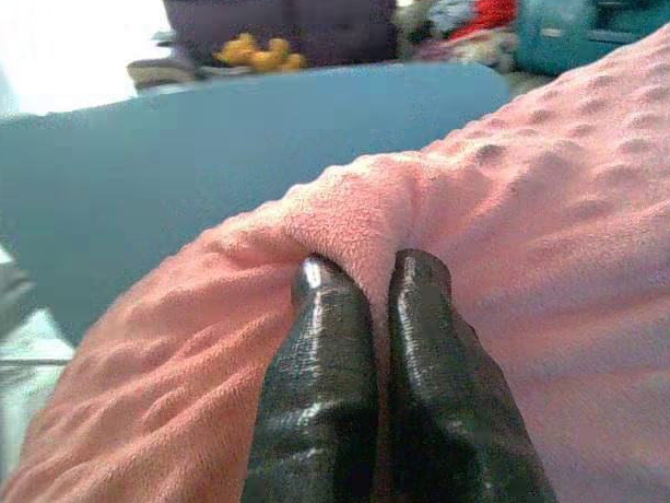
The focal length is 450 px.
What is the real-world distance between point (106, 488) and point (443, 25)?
1449mm

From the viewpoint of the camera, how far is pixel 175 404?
9.7cm

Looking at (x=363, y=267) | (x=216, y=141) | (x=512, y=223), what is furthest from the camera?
(x=216, y=141)

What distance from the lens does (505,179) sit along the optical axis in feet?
0.397

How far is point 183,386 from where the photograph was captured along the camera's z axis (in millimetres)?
101

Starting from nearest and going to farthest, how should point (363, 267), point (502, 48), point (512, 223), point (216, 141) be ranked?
point (363, 267), point (512, 223), point (216, 141), point (502, 48)

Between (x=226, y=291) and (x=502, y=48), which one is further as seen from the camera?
(x=502, y=48)

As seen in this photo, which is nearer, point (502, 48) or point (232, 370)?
point (232, 370)

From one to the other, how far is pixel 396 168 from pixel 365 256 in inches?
1.59

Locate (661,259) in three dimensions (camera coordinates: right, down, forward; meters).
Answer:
(0.072, 0.002, 0.097)

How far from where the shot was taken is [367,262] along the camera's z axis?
0.270 ft

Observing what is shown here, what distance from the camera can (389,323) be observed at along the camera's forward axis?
7.4 cm

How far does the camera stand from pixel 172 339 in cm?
11.8

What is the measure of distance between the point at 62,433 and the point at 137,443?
0.122 feet

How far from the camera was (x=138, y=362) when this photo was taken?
11.7 centimetres

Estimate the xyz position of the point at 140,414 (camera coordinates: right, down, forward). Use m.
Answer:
(-0.043, 0.036, 0.098)

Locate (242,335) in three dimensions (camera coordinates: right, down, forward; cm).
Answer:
(-2.2, 2.0, 10.6)

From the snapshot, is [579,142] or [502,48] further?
[502,48]

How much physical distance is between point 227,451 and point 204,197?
244 mm

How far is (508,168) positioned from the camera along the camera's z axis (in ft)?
0.410

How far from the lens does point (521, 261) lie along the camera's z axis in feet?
0.351

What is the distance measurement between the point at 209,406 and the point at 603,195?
111mm

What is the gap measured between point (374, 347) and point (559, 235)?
0.067m
